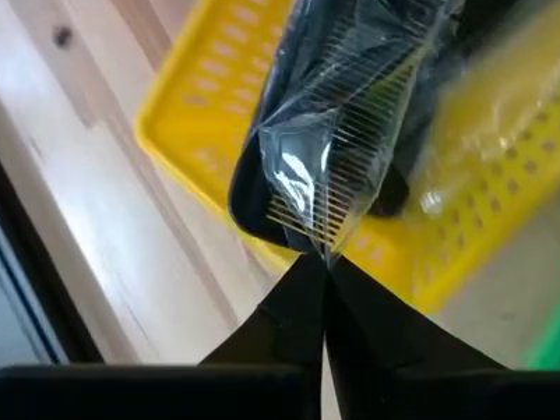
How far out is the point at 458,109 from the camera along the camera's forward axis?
0.149 meters

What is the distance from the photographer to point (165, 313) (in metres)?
0.236

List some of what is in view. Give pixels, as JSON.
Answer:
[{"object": "clear wrapper", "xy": [345, 102]}]

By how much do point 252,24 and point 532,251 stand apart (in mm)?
129

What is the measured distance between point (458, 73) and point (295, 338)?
119mm

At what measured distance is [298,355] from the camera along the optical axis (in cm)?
6.2

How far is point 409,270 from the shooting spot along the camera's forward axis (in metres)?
0.145

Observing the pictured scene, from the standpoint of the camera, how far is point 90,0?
228 millimetres

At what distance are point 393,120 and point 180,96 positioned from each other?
0.083 m

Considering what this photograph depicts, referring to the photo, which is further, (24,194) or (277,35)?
(24,194)

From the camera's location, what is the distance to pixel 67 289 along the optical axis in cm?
26.4

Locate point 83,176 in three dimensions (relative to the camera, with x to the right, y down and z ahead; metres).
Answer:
(-0.107, -0.018, 0.246)

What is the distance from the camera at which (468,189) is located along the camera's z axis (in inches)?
5.48

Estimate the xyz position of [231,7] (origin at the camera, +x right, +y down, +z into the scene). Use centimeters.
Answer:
(-1.6, -6.7, 14.8)

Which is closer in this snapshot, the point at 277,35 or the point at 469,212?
the point at 469,212

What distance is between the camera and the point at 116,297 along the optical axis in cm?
24.9

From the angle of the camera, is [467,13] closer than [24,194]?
Yes

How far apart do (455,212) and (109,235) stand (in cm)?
18.1
